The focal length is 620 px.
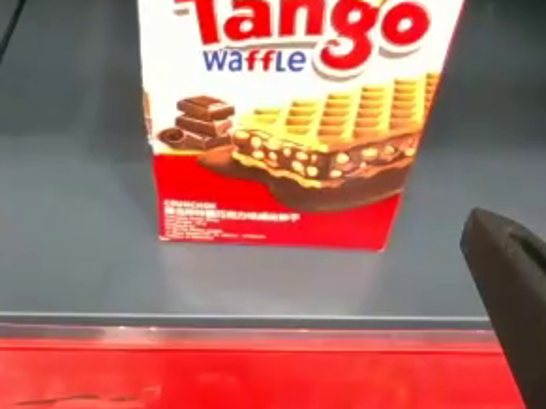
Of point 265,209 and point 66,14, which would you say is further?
point 66,14

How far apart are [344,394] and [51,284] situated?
12.4 centimetres

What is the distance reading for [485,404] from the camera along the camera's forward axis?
0.24 meters

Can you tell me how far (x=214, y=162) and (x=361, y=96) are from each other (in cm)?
5.7

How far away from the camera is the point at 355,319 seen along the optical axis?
0.24 meters

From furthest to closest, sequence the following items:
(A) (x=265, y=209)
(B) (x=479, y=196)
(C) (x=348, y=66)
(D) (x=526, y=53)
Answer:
(D) (x=526, y=53) > (B) (x=479, y=196) > (A) (x=265, y=209) > (C) (x=348, y=66)

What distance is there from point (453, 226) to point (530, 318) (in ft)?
0.59

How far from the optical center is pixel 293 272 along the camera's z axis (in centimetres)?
25.5

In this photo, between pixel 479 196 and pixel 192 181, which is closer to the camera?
pixel 192 181

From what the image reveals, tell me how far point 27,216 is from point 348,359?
0.15m

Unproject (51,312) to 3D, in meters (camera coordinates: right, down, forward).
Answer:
(-0.088, 0.043, 0.230)

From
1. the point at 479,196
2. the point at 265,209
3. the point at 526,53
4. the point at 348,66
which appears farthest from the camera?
the point at 526,53

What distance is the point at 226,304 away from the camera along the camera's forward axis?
0.24 meters

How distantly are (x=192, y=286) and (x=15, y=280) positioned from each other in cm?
7.3

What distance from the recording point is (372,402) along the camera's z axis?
9.31 inches

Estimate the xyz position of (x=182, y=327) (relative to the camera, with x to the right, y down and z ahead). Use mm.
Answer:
(-36, 48, 235)

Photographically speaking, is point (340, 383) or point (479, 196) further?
point (479, 196)

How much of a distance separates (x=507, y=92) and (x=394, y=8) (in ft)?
0.62

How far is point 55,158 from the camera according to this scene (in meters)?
0.29

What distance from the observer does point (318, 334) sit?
238 mm

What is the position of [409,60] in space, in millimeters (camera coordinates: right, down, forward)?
(42, -45, 204)

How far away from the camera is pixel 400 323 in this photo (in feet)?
0.80

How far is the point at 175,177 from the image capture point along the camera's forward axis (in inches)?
9.24
